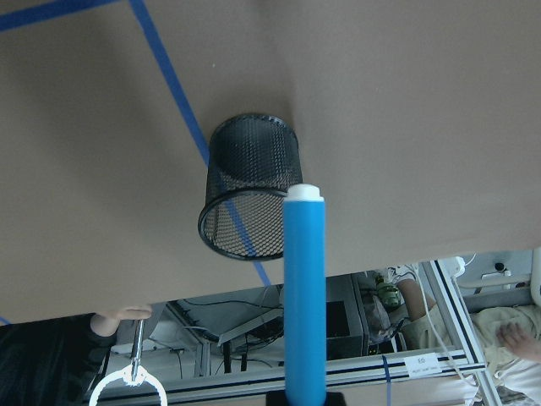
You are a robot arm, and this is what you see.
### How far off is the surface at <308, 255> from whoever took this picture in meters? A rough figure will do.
about 0.12 meters

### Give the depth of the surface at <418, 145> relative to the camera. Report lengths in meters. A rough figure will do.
about 0.38 meters

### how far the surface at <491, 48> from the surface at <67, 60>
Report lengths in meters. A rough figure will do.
about 0.33 meters

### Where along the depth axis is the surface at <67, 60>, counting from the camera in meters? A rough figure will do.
about 0.30 meters

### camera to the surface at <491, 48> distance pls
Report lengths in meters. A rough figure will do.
about 0.31 meters

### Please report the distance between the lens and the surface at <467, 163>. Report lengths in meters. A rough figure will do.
about 0.40 meters

